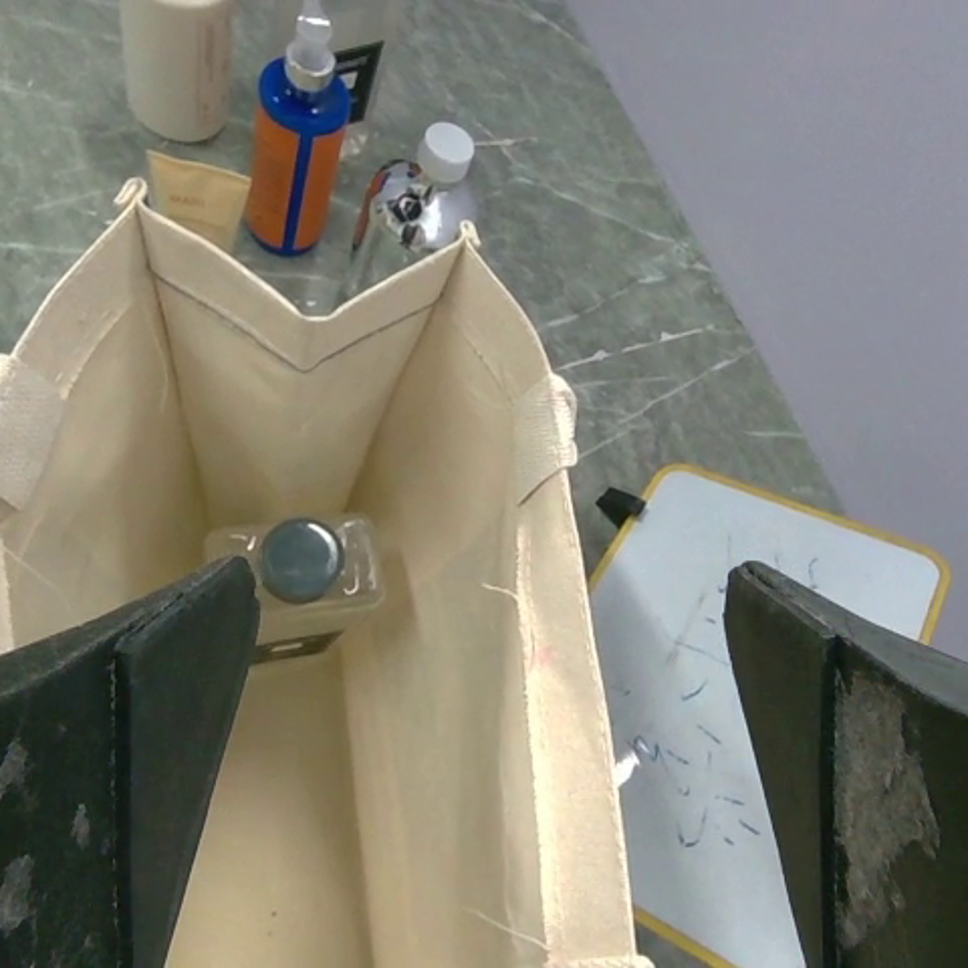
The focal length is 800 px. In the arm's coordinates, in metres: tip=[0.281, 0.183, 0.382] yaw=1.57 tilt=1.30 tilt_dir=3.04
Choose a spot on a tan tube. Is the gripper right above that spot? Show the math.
Tan tube: pixel (204, 196)
Going straight down, the gripper lands at: (296, 730)
Error right in the image ≈ -0.093 m
Error up in the image ≈ 0.273 m
Image right, in the arm's axes = (cos(yaw), sin(yaw)) = (cos(1.57), sin(1.57)) = (0.001, 1.000)
Image up, in the arm's axes = (-sin(yaw), cos(yaw)) = (-1.000, 0.001)
Move = error right · image right + error up · image up = -0.093 · (0.001, 1.000) + 0.273 · (-1.000, 0.001) = (-0.273, -0.093) m
Goal = tip + move = (0.281, 0.183) + (-0.273, -0.093) = (0.008, 0.090) m
Distance to move = √((-0.273)² + (-0.093)²) = 0.288 m
Lined up (within 0.02 m)? 0.288 ≥ 0.02, so no
